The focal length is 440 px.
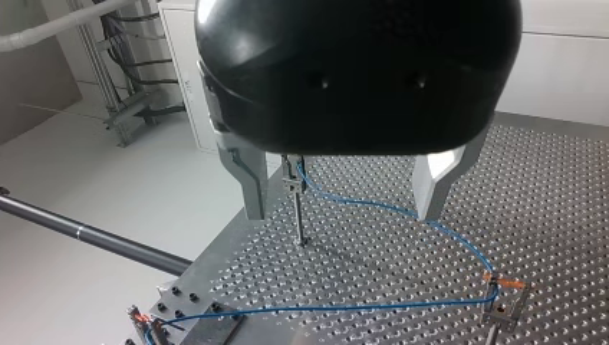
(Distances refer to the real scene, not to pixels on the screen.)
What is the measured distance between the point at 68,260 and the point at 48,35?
89.0cm

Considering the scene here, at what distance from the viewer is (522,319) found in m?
0.539

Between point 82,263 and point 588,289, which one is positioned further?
point 82,263

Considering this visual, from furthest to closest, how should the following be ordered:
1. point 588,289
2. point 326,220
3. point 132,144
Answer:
point 132,144 > point 326,220 > point 588,289

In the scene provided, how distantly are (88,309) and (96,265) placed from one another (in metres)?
0.210

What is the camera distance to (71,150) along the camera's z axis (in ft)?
7.623

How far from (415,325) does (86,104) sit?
2.755 m

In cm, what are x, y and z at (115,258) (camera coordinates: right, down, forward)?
(-75.6, 28.1, 170.9)

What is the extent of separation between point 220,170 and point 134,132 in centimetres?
68.3

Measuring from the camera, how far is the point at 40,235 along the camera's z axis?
1852mm

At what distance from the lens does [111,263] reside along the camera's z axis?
168.6cm

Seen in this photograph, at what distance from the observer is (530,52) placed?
49.83 inches

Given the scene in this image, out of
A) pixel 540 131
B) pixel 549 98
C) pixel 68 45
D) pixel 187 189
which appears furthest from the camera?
pixel 68 45

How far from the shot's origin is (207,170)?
6.787ft

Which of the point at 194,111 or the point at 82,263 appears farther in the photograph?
the point at 194,111

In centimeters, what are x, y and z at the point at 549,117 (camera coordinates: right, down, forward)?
(73.9, -21.2, 135.0)

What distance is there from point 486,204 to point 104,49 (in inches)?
75.91

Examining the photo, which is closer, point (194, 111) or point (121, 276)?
point (121, 276)

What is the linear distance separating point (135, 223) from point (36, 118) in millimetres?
1321

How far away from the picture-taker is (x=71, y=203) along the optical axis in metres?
1.961

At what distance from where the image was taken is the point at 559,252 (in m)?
0.621

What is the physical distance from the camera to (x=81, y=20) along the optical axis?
68.94 inches

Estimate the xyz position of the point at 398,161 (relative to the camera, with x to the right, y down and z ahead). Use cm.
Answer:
(17.0, -4.6, 83.1)
